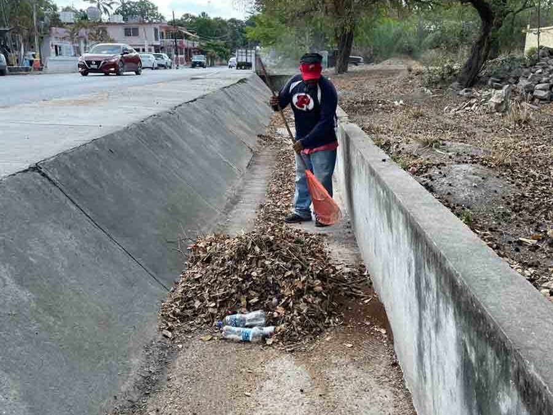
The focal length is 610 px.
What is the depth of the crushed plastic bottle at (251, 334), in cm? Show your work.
Edges: (221, 333), (272, 334)
Real span ≈ 39.0 cm
Span in pixels = √((272 - 221)² + (334 - 333)²) = 51 px
Distance from the camera = focal length × real span / span in pixels = 610 × 39.0 / 51 = 466.5 cm
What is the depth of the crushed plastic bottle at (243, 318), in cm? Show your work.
Edges: (214, 323), (265, 320)
Real span ≈ 40.2 cm
Span in pixels = √((265 - 214)² + (323 - 320)²) = 51 px
Distance from the camera = focal length × real span / span in pixels = 610 × 40.2 / 51 = 480.8 cm
